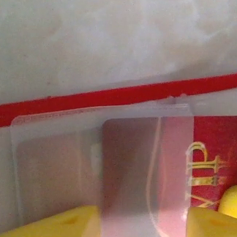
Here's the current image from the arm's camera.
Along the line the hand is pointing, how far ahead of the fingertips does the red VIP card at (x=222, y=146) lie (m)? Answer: 0.015
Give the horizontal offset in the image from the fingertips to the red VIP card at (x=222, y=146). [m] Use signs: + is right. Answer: 0.027
